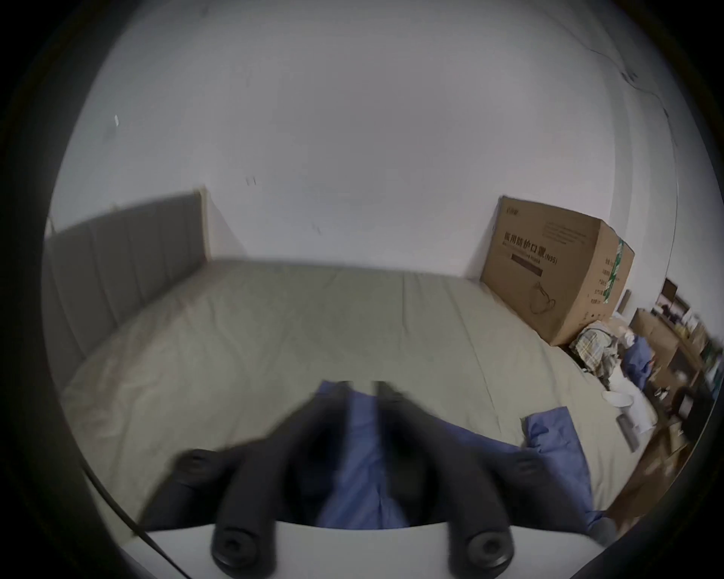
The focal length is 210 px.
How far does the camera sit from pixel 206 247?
0.89 meters

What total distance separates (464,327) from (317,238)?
2.373 feet

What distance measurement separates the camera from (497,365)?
1.564ft

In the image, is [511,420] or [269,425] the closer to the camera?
[269,425]

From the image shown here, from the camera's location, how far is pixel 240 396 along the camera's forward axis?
1.053 feet

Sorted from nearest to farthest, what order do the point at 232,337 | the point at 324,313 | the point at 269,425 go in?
the point at 269,425
the point at 232,337
the point at 324,313

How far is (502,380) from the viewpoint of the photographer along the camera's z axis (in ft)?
1.40

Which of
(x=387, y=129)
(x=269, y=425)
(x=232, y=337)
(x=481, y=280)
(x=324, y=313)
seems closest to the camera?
(x=269, y=425)

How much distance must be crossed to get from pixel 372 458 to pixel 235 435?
219 mm

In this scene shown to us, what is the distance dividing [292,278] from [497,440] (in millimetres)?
812

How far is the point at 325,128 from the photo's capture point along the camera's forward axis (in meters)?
0.74

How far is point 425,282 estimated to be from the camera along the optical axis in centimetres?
93.0

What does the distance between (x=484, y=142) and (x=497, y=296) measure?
765mm

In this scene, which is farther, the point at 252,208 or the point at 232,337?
the point at 252,208

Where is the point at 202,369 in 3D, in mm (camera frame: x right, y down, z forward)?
(-337, 167, 349)

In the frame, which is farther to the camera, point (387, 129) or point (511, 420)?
point (387, 129)

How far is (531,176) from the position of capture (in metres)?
0.82

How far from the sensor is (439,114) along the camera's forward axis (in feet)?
2.33

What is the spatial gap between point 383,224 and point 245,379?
2.721 feet

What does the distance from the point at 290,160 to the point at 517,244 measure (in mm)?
1097

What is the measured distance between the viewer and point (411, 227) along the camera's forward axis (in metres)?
0.96

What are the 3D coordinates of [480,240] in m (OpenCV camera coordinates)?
(0.624, -0.264, 0.999)

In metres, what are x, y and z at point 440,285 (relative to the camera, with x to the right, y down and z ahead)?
(0.353, -0.021, 0.925)
